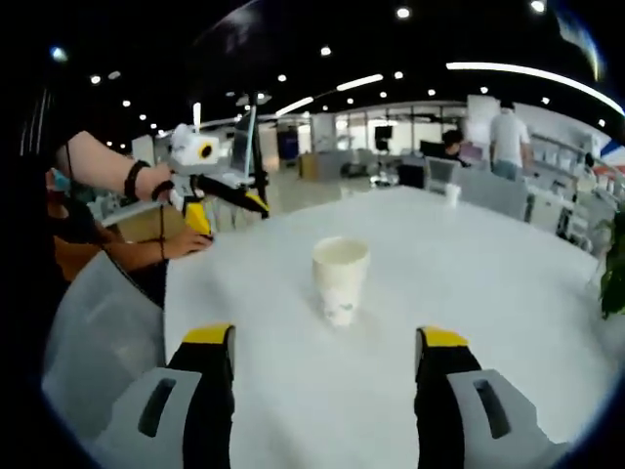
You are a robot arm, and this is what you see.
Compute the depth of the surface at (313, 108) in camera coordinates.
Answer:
505.3 cm
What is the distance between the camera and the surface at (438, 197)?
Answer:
92.3 cm
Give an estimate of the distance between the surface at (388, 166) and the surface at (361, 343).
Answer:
560.0 cm
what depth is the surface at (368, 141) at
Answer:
527.3 cm
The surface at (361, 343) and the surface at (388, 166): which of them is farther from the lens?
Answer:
the surface at (388, 166)
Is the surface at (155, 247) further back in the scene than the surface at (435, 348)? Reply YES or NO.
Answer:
YES
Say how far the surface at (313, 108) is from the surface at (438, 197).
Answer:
544.5 cm
